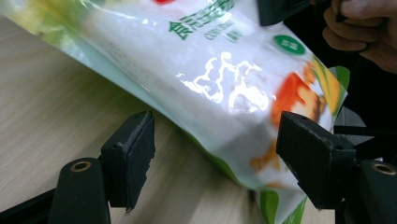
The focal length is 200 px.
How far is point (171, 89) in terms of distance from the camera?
0.105 meters

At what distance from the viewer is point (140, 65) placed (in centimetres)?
10.3

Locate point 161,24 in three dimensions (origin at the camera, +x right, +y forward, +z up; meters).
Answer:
(-0.020, 0.109, 0.047)

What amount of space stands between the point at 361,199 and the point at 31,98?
162mm

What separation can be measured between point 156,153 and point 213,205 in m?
0.049

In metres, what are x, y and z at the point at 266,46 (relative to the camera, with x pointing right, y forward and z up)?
(0.044, 0.131, 0.043)

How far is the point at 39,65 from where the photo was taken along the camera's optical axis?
13.0 centimetres

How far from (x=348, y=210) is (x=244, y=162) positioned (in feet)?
0.175

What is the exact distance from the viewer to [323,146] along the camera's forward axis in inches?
2.76

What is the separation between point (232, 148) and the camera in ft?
0.366

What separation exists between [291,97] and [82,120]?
0.120 meters

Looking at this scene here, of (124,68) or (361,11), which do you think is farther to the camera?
(361,11)

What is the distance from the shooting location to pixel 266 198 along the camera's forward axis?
122mm

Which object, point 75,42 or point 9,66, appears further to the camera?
point 9,66

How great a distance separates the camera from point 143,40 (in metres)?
0.104

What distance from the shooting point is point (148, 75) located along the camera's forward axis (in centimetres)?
10.4

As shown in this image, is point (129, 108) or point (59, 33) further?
point (129, 108)
